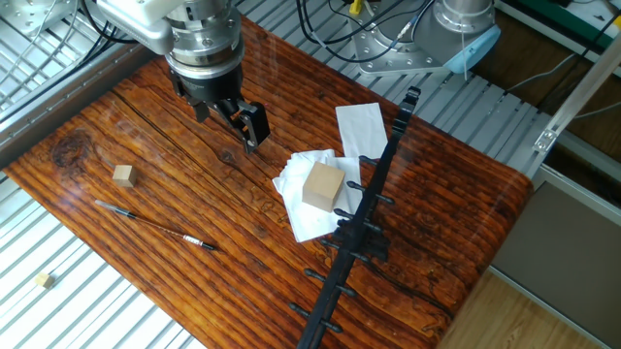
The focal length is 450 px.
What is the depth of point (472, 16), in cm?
80.1
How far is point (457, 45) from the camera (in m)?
0.857
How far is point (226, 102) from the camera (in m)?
0.548
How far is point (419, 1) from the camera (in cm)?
89.5
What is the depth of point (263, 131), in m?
0.583
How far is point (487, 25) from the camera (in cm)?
82.7
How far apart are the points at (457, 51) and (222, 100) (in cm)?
52.2
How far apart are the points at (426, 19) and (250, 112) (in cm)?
51.9
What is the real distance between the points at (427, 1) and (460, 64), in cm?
14.4
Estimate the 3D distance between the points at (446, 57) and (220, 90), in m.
0.542
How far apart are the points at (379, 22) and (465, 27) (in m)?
0.227
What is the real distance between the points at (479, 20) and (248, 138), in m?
0.504
